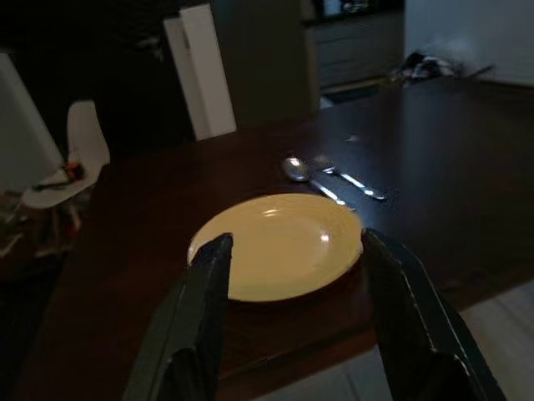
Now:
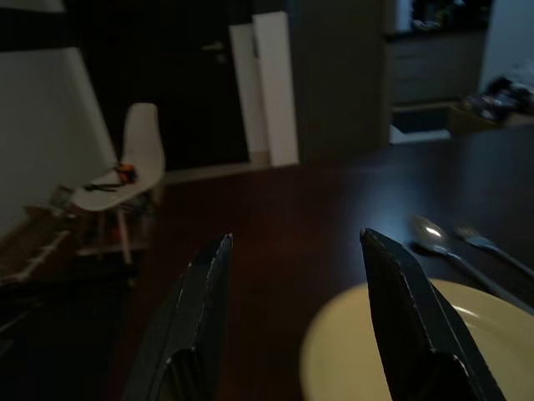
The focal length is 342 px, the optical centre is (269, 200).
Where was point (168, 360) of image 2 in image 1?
on the gripper
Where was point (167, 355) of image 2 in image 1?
on the gripper
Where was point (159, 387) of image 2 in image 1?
on the gripper
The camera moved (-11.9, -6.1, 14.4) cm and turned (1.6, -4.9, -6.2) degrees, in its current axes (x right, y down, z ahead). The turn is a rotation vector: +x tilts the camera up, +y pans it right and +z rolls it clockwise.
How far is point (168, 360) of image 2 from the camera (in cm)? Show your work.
Same point in image 1: it moves with the camera, so can't triangulate
Depth by eye ~ 6.4 cm
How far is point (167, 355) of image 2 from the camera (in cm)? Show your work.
Same point in image 1: it moves with the camera, so can't triangulate
Depth by eye ~ 6.4 cm
